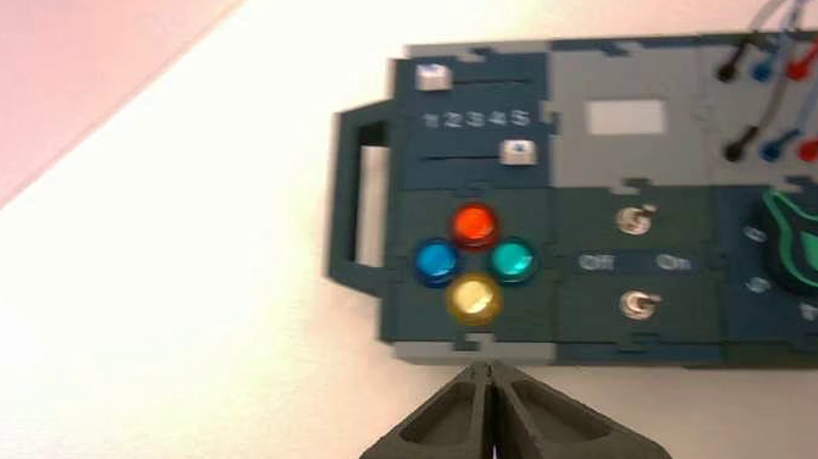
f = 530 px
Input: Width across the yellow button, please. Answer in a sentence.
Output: Side to side, the width of the yellow button is about 0.03 m.
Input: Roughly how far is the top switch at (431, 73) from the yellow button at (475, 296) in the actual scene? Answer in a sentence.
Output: The direct distance between the top switch at (431, 73) and the yellow button at (475, 296) works out to 0.16 m.
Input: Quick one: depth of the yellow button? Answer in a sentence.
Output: The distance from the camera to the yellow button is 0.32 m.
